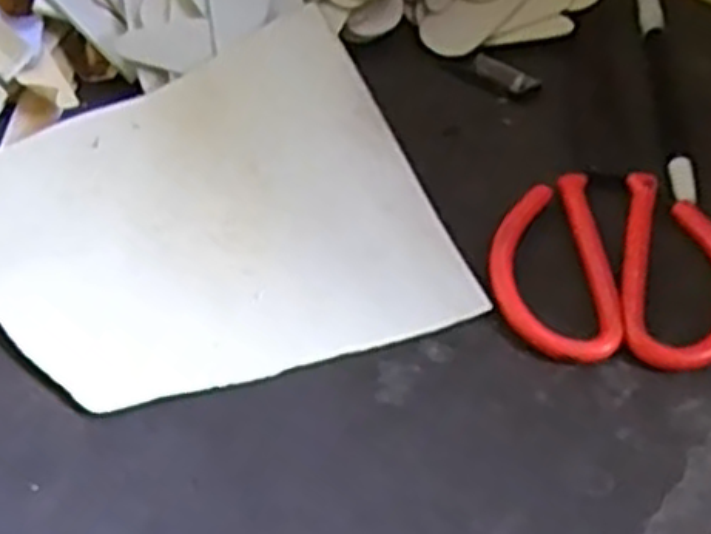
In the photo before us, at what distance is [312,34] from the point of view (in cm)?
46.1

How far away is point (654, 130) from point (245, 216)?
0.196 metres

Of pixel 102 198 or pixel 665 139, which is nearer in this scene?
pixel 102 198

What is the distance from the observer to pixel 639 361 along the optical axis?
395mm

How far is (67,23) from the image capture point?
0.486 m

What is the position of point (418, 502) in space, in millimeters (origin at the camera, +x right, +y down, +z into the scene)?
(23, 86, 352)

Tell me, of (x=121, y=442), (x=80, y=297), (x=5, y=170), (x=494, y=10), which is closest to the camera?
(x=121, y=442)

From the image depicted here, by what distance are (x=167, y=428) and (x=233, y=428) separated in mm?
25

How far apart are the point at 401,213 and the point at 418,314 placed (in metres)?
0.048

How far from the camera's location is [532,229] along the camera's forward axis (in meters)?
0.428

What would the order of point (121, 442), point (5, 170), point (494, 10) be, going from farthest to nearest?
point (494, 10) > point (5, 170) > point (121, 442)

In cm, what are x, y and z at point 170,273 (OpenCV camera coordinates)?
(-7.8, 0.3, 40.0)

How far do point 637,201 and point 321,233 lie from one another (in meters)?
0.138

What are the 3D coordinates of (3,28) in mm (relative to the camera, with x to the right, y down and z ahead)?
(-174, -118, 466)

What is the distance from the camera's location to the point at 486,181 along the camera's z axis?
443mm

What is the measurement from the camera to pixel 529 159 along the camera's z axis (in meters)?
0.458

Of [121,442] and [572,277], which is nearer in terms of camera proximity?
[121,442]

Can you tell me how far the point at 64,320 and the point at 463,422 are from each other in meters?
0.161

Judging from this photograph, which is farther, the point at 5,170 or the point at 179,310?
the point at 5,170

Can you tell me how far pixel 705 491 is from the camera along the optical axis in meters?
0.365

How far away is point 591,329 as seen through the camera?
1.311 ft

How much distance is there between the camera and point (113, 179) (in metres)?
0.426

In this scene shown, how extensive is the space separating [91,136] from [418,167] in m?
0.151
